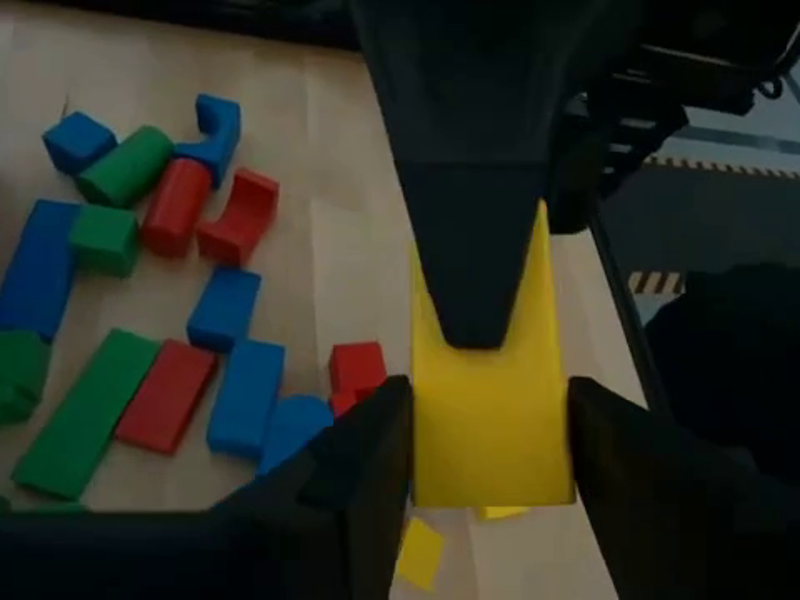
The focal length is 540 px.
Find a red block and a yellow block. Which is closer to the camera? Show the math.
Red block: pixel (157, 415), depth ≈ 29.6 cm
Yellow block: pixel (490, 392), depth ≈ 10.1 cm
Compare the depths: 10.1 < 29.6
Answer: yellow block
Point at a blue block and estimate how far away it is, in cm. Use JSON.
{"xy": [37, 277], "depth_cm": 31.0}
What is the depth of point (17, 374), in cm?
27.2
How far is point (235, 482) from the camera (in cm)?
30.6
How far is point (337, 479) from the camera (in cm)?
6.4
